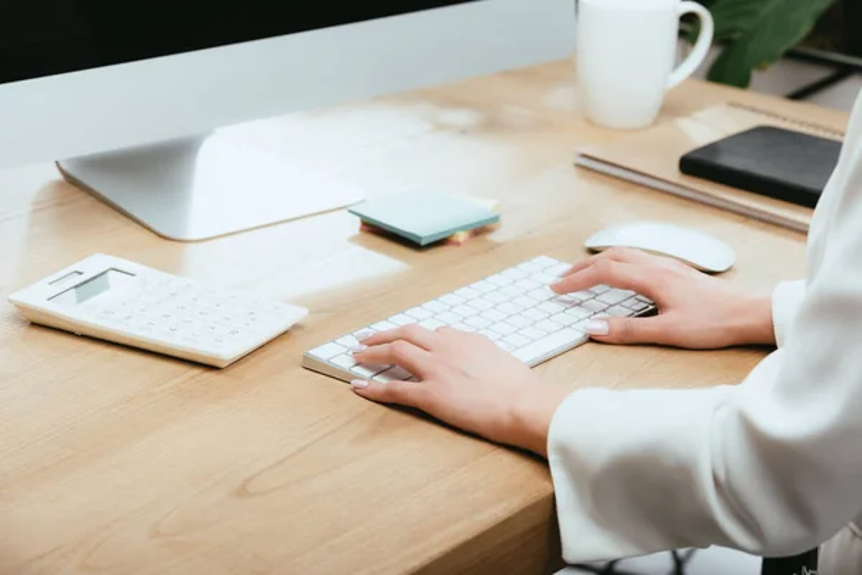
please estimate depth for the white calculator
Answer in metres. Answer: 1.22
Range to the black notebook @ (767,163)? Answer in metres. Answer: 1.50
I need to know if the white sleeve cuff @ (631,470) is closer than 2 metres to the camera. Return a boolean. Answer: true
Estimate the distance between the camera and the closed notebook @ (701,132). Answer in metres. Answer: 1.62
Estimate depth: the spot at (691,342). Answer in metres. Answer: 1.24
